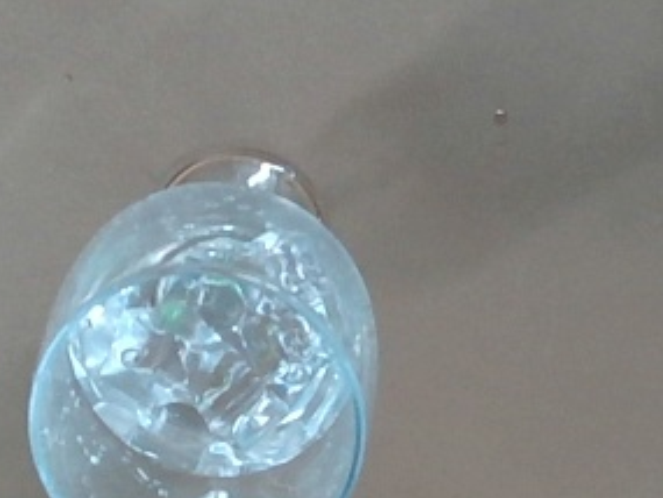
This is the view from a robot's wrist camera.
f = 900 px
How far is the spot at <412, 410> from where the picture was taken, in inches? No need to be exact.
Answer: 15 in
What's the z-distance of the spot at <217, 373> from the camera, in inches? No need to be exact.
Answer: 9 in
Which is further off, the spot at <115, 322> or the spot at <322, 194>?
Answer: the spot at <322, 194>
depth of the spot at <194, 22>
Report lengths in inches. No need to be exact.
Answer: 13 in
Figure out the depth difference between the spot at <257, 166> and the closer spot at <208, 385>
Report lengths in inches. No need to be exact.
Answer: 5 in
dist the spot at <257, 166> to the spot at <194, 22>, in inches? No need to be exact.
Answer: 2 in
